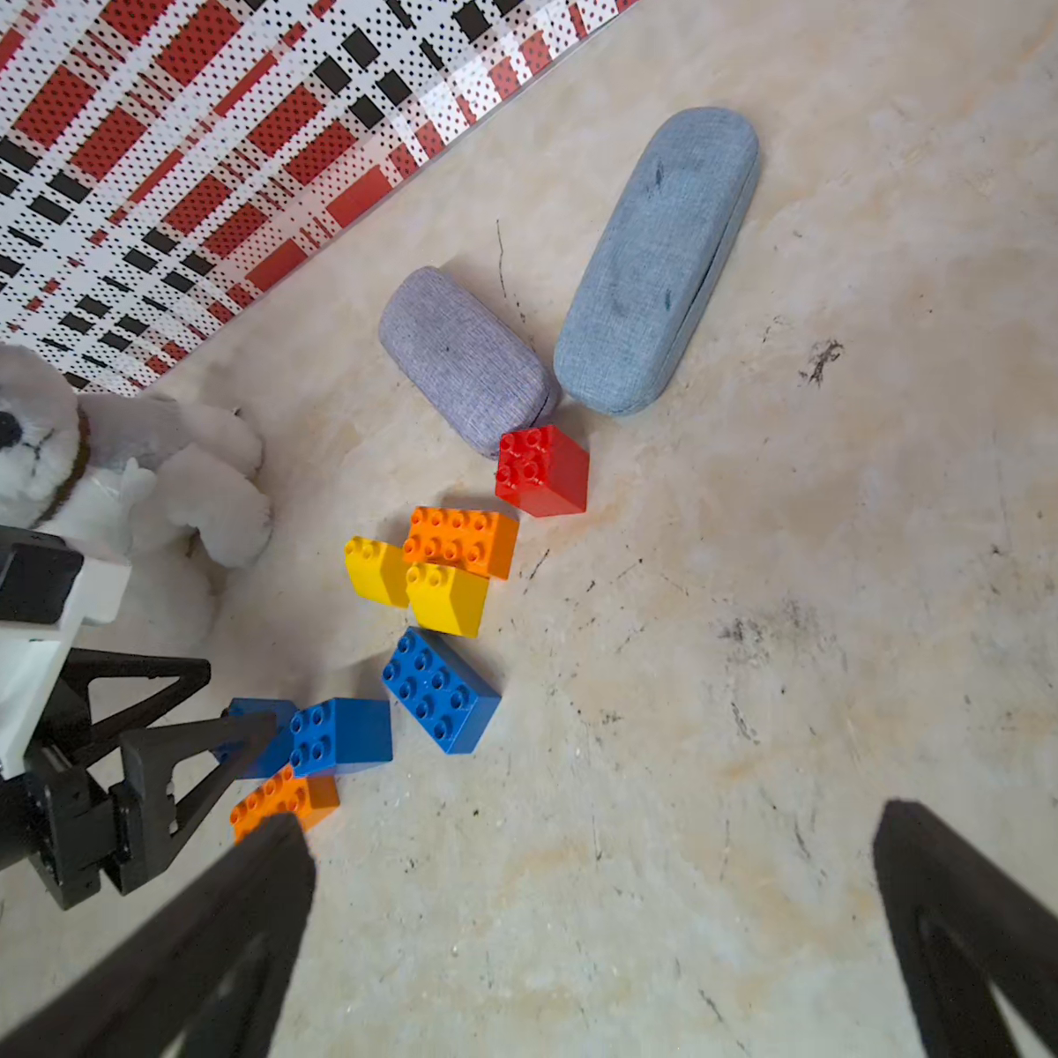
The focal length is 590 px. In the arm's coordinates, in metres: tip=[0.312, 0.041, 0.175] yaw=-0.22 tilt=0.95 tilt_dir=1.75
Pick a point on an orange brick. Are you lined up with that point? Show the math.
Orange brick: at (467, 541)
Spot straight below the gripper: (796, 814)
Gap right in the picture ≈ -0.156 m
Gap up in the picture ≈ 0.123 m
Picture right, in the arm's axes = (cos(yaw), sin(yaw)) = (cos(-0.22), sin(-0.22)) = (0.976, -0.218)
Picture up, in the arm's axes = (-sin(yaw), cos(yaw)) = (0.218, 0.976)
Move = gap right × picture right + gap up × picture up = -0.156 × (0.976, -0.218) + 0.123 × (0.218, 0.976) = (-0.125, 0.154) m
Goal = tip + move = (0.312, 0.041) + (-0.125, 0.154) = (0.187, 0.195) m
Distance to move = √((-0.125)² + 0.154²) = 0.198 m
Lined up (within 0.02 m)? 0.198 ≥ 0.02, so no
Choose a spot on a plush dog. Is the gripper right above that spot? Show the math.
Plush dog: at (120, 472)
Spot straight below the gripper: (796, 814)
Gap right in the picture ≈ -0.365 m
Gap up in the picture ≈ 0.172 m
Picture right, in the arm's axes = (cos(yaw), sin(yaw)) = (cos(-0.22), sin(-0.22)) = (0.976, -0.218)
Picture up, in the arm's axes = (-sin(yaw), cos(yaw)) = (0.218, 0.976)
Move = gap right × picture right + gap up × picture up = -0.365 × (0.976, -0.218) + 0.172 × (0.218, 0.976) = (-0.319, 0.247) m
Goal = tip + move = (0.312, 0.041) + (-0.319, 0.247) = (-0.007, 0.288) m
Distance to move = √((-0.319)² + 0.247²) = 0.403 m
Lined up (within 0.02 m)? 0.403 ≥ 0.02, so no
